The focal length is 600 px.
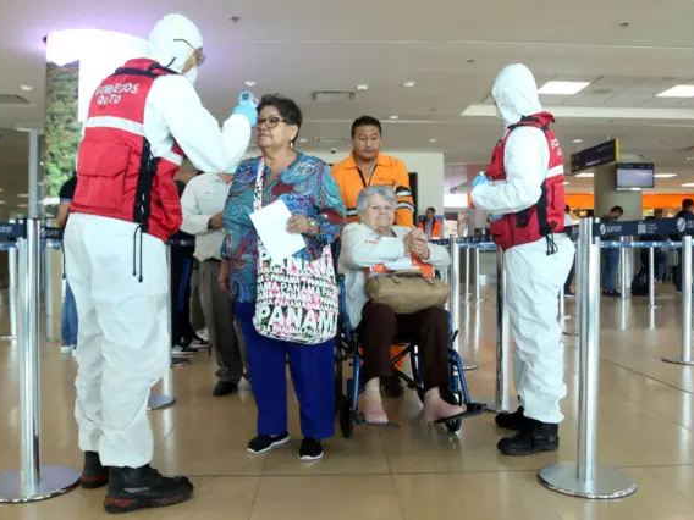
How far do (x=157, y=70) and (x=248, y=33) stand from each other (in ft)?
16.6

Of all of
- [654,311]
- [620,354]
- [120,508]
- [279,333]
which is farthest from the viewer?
[654,311]

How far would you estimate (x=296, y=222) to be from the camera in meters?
2.23

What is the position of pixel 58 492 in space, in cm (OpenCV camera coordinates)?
(-97, 78, 201)

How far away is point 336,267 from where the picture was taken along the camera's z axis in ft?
9.19

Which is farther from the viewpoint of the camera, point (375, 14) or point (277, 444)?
point (375, 14)

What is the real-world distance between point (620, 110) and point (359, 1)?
283 inches

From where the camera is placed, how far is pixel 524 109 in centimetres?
249

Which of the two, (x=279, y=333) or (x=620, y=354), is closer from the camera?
(x=279, y=333)

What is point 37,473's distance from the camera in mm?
2050

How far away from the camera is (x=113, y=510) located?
73.5 inches

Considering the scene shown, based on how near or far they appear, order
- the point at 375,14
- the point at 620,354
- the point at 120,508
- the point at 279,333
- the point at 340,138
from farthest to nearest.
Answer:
the point at 340,138 > the point at 375,14 > the point at 620,354 > the point at 279,333 > the point at 120,508

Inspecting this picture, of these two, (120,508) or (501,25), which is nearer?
(120,508)

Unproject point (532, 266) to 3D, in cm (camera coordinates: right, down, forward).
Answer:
(73, 3, 240)

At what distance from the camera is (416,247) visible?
286cm

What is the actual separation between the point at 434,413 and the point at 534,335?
547mm

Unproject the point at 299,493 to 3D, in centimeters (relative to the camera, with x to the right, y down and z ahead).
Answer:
(-16, 79, 203)

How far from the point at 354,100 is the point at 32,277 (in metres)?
8.11

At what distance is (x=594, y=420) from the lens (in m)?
2.07

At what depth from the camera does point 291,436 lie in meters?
2.67

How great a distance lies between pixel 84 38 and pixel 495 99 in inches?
210

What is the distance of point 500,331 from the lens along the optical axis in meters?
3.06

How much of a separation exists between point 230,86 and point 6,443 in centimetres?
700
